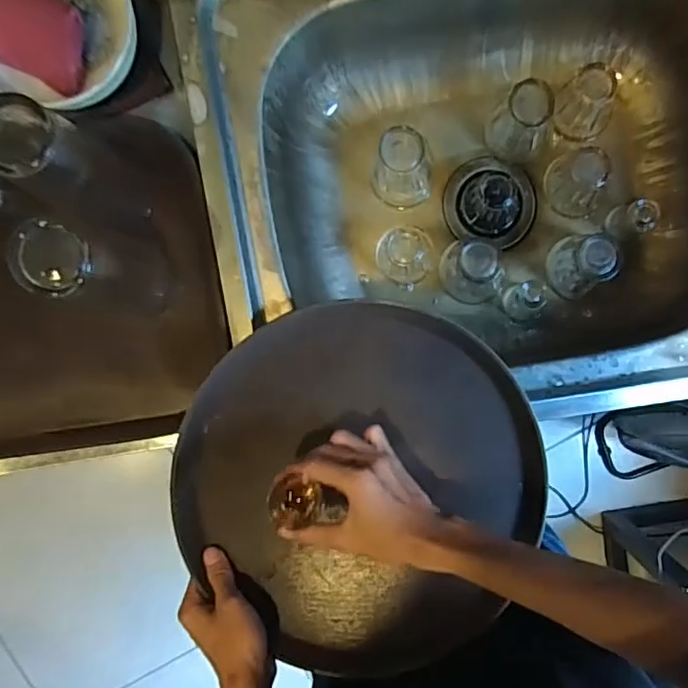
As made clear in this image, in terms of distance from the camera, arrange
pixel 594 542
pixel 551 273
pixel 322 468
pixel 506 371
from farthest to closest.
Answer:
pixel 594 542, pixel 551 273, pixel 506 371, pixel 322 468

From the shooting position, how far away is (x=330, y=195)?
67.1 centimetres

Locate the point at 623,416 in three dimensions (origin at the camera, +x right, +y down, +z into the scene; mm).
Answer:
(582, 152, 1067)

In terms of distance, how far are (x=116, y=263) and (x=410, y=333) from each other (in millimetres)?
304

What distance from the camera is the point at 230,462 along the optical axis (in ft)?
1.783

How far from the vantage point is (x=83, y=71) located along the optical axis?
1.786 ft

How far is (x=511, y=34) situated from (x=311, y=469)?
51.9cm

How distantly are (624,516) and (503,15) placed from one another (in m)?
1.081

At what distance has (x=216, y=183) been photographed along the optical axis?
0.560 m

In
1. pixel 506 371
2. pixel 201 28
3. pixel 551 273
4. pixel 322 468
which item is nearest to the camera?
pixel 322 468

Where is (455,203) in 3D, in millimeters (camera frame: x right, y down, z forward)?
(138, -167, 667)

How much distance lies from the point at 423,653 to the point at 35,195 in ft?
1.949

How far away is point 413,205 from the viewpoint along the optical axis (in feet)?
2.249

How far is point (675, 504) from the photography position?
1204 millimetres

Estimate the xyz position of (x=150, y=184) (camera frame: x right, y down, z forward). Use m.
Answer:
(-0.181, -0.150, 0.586)

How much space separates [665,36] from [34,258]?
2.117 ft

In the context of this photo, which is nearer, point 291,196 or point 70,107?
point 70,107

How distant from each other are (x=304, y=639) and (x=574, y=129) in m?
0.621

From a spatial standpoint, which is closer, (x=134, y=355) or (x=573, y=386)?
(x=573, y=386)

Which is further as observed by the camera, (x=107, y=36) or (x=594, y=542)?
(x=594, y=542)

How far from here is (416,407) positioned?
0.533 meters

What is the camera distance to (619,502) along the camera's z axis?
1.229m

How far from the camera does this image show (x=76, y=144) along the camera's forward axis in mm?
569
